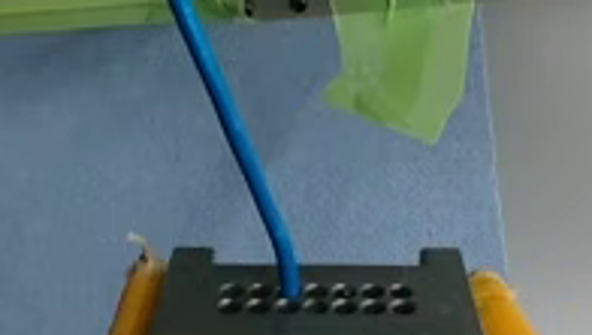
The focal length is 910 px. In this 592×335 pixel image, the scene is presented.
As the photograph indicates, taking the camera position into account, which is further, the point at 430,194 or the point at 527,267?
the point at 527,267

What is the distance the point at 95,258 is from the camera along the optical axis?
67.0cm

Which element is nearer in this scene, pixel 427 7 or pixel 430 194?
pixel 427 7

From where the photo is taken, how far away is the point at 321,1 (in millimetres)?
463

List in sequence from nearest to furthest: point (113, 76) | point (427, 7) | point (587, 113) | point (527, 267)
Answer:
point (427, 7) → point (113, 76) → point (587, 113) → point (527, 267)

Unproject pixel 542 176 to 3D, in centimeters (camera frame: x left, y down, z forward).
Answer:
(-18.6, 0.7, 68.3)

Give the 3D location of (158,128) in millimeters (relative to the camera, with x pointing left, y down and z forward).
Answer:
(95, -27, 629)

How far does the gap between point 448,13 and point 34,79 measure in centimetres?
30.3

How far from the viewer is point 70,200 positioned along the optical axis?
0.653m

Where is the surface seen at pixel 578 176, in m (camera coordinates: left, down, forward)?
(-0.212, 0.007, 0.681)

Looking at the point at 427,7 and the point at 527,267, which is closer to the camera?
the point at 427,7

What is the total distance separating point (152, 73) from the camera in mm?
611

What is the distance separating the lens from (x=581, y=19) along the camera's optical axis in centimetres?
62.5

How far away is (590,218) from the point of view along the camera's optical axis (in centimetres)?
69.4

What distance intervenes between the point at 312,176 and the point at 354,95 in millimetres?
203

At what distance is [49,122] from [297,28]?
186mm

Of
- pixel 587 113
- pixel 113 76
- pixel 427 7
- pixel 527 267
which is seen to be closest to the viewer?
pixel 427 7

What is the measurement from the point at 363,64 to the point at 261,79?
0.486 feet

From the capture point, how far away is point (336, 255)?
2.186 ft

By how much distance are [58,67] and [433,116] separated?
0.296 metres

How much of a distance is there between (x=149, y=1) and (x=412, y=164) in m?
0.233

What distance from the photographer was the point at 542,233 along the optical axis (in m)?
0.702

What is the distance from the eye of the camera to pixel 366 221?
2.146ft
